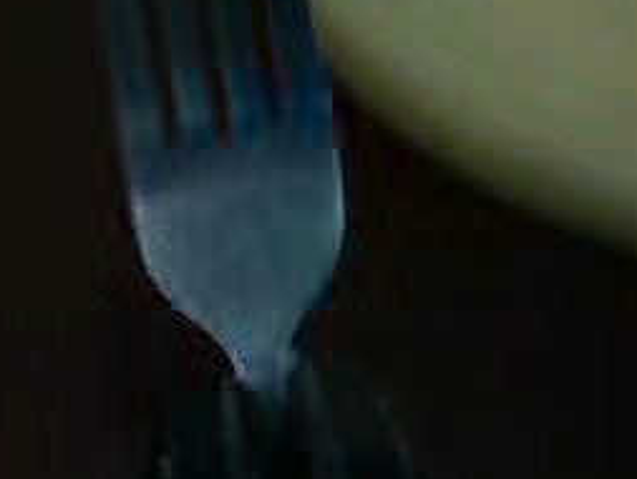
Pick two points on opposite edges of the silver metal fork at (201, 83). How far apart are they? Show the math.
Actual span ≈ 2.5 cm
Opposite edges: (115, 98), (323, 62)
Apparent span = √((323 - 115)² + (98 - 62)²) = 211 px
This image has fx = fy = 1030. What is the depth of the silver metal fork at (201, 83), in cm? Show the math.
Depth = focal length · actual span / apparent span = 1030 · 2.5 / 211 = 12.2 cm
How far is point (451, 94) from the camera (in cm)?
18.8
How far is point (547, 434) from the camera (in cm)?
15.7
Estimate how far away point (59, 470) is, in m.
0.157
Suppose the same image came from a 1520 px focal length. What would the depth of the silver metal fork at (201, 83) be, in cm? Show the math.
Depth = focal length · actual span / apparent span = 1520 · 2.5 / 211 = 18.0 cm
